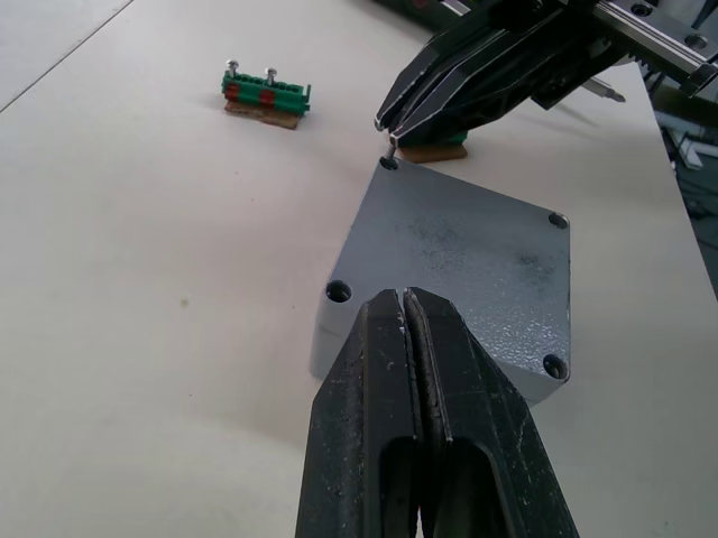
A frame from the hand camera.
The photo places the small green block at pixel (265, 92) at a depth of 9 inches.
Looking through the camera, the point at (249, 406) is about 6 inches away.
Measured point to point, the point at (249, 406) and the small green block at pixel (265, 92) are 6 inches apart.
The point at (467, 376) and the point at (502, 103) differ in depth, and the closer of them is the point at (467, 376).
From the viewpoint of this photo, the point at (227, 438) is 5 inches away.
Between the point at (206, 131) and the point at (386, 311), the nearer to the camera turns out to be the point at (386, 311).
